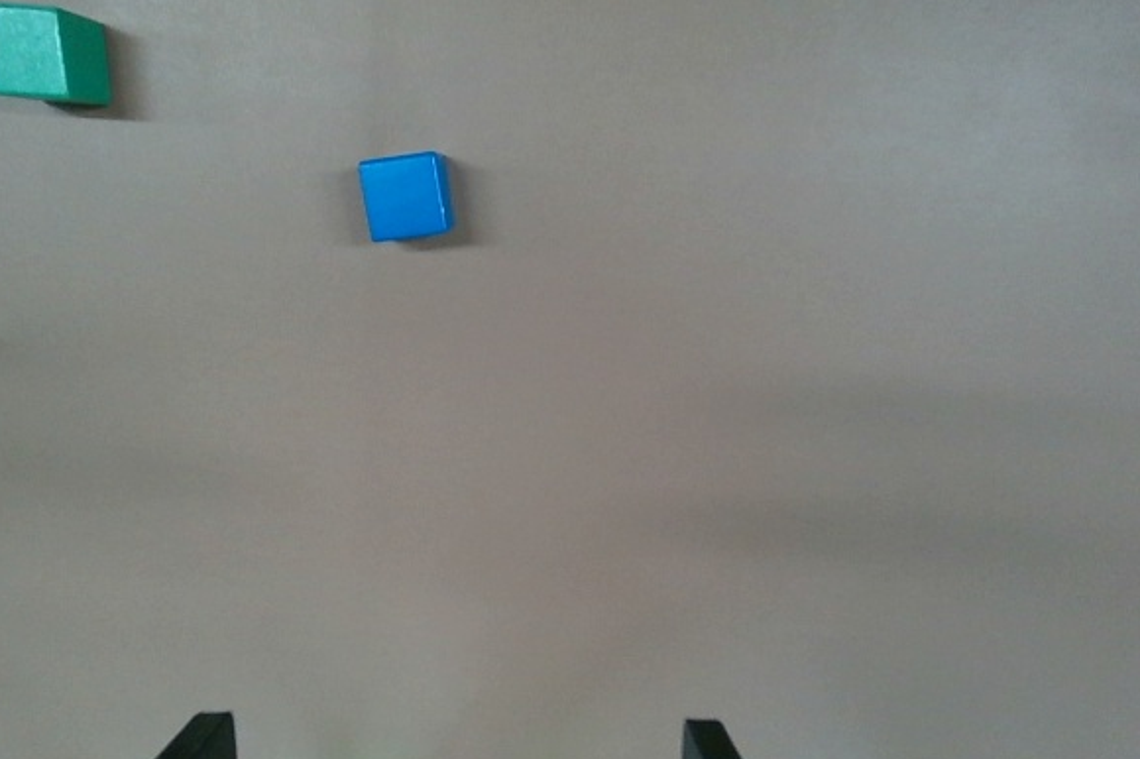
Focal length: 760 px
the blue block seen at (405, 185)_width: 5.4 cm
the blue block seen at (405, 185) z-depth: 48.2 cm
